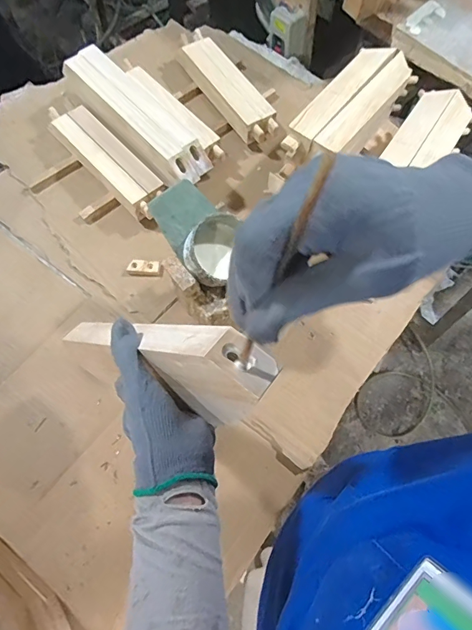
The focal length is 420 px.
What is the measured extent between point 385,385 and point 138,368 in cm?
120.7

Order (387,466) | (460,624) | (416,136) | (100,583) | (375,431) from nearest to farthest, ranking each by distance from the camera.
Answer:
1. (460,624)
2. (387,466)
3. (100,583)
4. (416,136)
5. (375,431)

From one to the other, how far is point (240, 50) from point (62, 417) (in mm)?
819

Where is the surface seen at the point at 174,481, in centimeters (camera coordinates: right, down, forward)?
(-4.3, 11.9, 29.2)

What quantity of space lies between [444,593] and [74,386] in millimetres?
557

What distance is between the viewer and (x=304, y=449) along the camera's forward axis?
0.581 meters

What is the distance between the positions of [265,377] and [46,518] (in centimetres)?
44.0

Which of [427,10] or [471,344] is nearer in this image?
[427,10]

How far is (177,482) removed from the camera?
293 mm

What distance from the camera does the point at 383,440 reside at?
128.3 cm

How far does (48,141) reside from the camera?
0.812m

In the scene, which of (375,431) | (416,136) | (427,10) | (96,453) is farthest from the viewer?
(375,431)

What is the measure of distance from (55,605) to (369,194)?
585mm

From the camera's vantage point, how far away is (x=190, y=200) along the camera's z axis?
0.536 metres

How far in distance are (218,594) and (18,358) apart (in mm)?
499

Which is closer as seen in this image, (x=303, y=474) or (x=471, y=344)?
(x=303, y=474)

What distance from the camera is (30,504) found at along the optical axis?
55.0cm

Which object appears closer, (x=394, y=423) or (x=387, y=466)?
(x=387, y=466)

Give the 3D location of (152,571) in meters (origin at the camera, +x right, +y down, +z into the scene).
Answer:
(-0.055, 0.170, 0.271)

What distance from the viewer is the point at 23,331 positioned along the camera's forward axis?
66.7 centimetres

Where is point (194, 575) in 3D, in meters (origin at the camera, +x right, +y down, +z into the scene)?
(-0.028, 0.174, 0.272)

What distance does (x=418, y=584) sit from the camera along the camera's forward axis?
19.1 centimetres

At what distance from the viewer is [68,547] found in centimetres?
53.1
